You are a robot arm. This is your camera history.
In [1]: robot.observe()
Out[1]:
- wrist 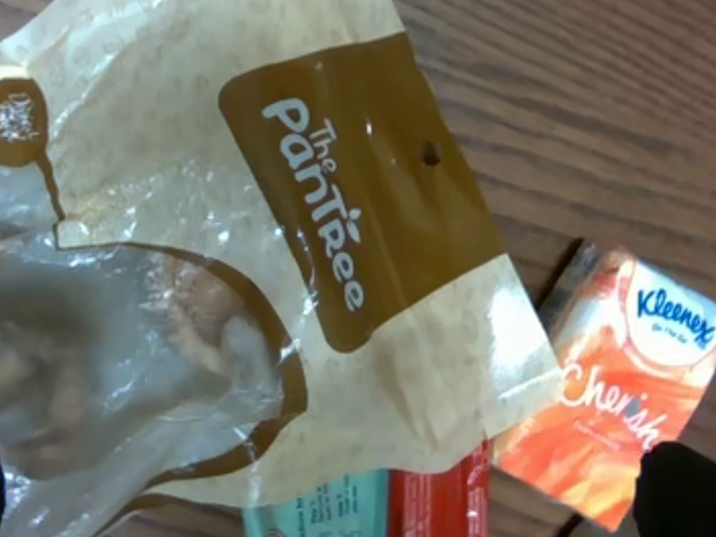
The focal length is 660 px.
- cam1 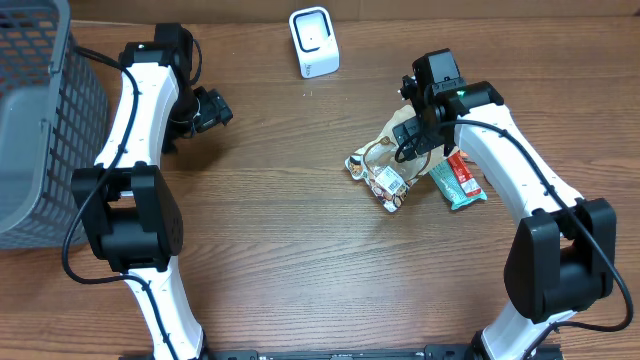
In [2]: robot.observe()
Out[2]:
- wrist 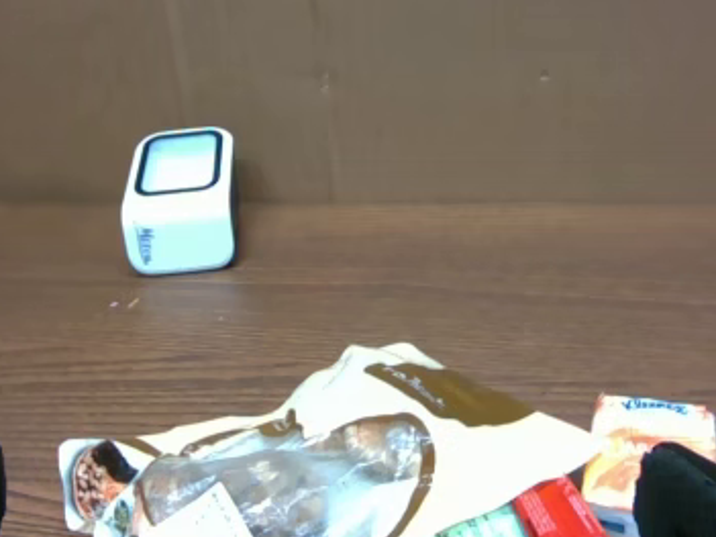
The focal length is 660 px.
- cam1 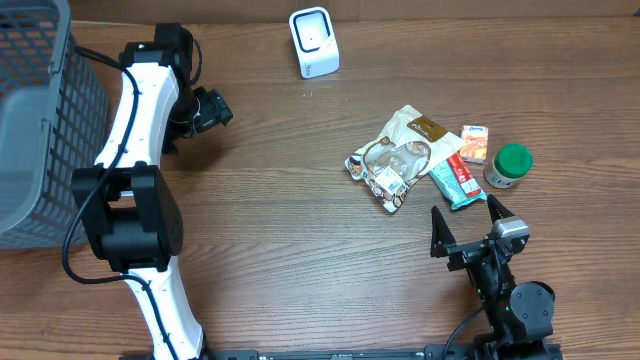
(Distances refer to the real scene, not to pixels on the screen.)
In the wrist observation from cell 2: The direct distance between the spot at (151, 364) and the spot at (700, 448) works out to 0.32 m.
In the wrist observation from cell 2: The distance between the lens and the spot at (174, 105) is 0.64 m.
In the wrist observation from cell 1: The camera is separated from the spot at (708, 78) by 0.22 m.
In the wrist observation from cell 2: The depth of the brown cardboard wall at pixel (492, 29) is 0.55 m.
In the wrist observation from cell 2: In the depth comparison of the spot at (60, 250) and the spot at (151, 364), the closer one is the spot at (151, 364).
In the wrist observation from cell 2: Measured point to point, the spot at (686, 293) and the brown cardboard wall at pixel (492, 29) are 0.26 m apart.
